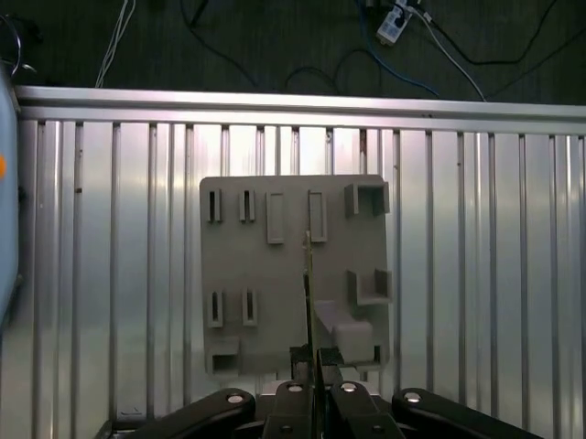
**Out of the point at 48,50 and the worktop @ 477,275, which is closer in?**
the worktop @ 477,275

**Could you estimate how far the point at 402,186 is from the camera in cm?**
~42.5 cm

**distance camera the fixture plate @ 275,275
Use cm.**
~40.1 cm

